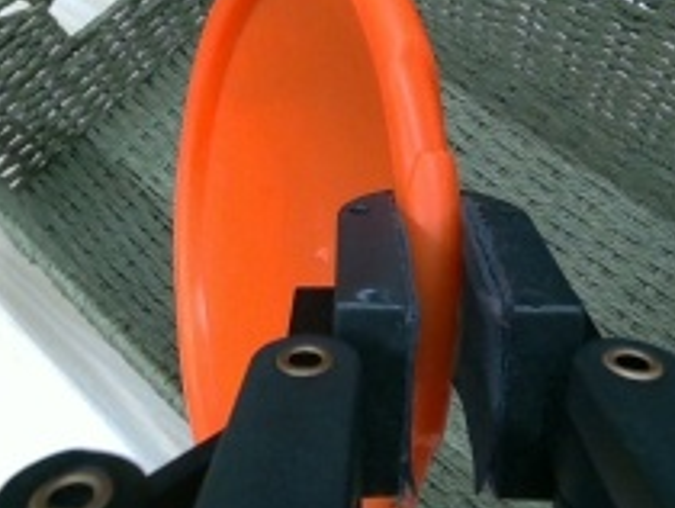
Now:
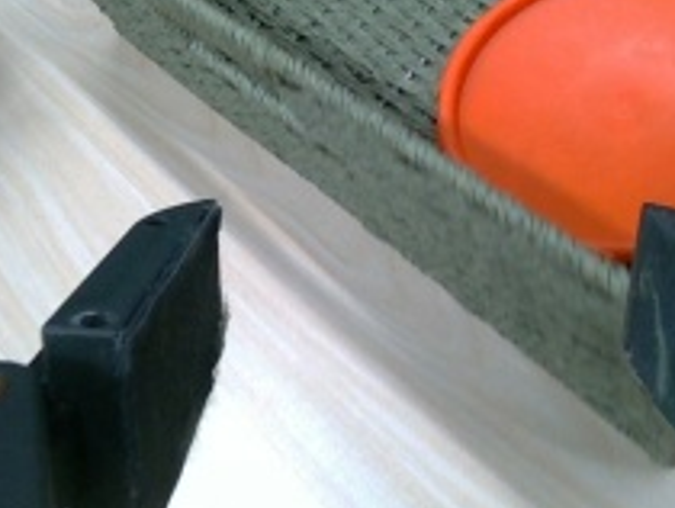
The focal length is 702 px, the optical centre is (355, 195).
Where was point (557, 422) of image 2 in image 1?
out of view
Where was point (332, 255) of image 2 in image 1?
hidden
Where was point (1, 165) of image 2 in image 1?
out of view
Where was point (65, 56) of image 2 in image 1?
out of view
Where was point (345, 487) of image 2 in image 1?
out of view
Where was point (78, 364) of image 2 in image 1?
on the gripper
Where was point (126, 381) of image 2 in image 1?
on the gripper
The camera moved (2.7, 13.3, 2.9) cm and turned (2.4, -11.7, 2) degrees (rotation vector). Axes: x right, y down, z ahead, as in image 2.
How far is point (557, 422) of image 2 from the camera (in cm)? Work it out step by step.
Match in image 1: out of view, so can't triangulate
Depth ≈ 24.6 cm
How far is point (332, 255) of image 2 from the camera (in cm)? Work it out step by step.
Match in image 1: hidden, so can't triangulate
Depth ≈ 30.8 cm
